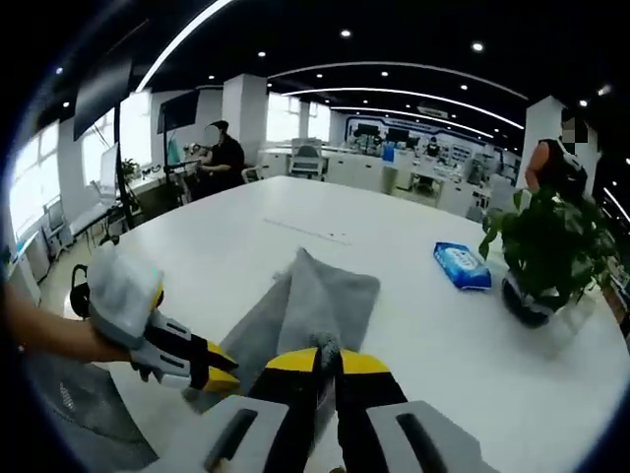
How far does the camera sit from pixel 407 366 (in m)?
0.240

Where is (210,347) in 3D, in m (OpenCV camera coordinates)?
(-0.136, 0.113, 0.202)

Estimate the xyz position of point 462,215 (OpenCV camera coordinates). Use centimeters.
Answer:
(177.0, -47.4, 222.3)

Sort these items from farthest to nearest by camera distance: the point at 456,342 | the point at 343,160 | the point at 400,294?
the point at 343,160 → the point at 400,294 → the point at 456,342

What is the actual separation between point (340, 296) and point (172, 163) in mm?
1909

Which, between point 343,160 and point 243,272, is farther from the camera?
point 343,160

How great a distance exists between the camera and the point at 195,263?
0.407m

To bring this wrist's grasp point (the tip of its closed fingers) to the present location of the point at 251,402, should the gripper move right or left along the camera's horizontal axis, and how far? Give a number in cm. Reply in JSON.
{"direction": "left", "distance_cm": 3.6}

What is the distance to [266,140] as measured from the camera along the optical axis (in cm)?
399.1

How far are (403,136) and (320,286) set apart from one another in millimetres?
5629

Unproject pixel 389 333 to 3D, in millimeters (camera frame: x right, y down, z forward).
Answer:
(100, 125, 292)

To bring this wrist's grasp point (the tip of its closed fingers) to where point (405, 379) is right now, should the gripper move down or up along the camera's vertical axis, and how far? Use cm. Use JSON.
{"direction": "down", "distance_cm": 11.2}

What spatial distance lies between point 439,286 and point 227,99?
471.4 cm

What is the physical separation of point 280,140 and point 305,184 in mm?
4318

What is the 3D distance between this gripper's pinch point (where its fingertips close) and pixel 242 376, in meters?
0.171

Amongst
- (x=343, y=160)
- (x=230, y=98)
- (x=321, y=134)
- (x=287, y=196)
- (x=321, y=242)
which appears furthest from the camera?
(x=321, y=134)

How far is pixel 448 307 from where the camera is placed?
0.338 m

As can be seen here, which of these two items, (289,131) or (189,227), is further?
(289,131)

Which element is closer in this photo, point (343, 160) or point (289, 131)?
point (343, 160)

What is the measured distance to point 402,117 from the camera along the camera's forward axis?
15.828ft

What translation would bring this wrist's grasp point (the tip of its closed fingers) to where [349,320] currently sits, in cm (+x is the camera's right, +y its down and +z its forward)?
(2.8, 5.0, 18.0)

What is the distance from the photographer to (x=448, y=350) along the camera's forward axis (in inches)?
10.14

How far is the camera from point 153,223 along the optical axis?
58.8 cm

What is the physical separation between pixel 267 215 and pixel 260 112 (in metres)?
4.142

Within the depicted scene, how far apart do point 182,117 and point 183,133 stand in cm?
256.4

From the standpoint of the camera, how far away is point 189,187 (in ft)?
5.970

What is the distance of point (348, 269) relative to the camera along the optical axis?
432mm
